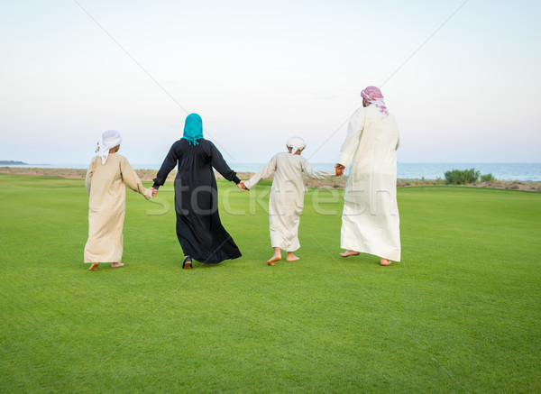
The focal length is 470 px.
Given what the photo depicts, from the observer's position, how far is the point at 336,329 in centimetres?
392

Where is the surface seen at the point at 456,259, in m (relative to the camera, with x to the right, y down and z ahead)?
(2.77, 0.93, 6.96)

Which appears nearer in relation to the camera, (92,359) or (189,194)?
(92,359)

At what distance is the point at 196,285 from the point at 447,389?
322 centimetres

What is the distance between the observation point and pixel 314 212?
14219mm

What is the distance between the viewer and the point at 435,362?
331cm

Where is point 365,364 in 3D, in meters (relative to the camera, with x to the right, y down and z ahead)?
(0.67, 1.17, 3.27)

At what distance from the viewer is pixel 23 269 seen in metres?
6.09

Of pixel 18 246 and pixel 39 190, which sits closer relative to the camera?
pixel 18 246

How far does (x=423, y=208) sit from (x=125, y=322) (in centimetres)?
1226

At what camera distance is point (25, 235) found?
8.80 metres

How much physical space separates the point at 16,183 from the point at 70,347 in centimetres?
2551

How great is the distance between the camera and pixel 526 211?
43.8 feet

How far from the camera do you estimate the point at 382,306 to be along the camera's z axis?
4.54 metres

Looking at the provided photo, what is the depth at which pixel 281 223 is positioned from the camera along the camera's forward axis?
7.18 meters

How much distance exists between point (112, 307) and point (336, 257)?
376cm

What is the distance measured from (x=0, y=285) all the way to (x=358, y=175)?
4921 millimetres

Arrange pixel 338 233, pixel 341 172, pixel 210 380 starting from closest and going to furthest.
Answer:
pixel 210 380 < pixel 341 172 < pixel 338 233

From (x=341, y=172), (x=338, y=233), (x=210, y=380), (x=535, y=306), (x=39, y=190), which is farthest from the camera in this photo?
(x=39, y=190)

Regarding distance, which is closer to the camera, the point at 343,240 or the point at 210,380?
the point at 210,380

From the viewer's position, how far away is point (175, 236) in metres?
9.32

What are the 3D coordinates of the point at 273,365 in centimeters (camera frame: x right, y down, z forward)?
(2, 117, 324)

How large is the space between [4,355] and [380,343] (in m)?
2.79
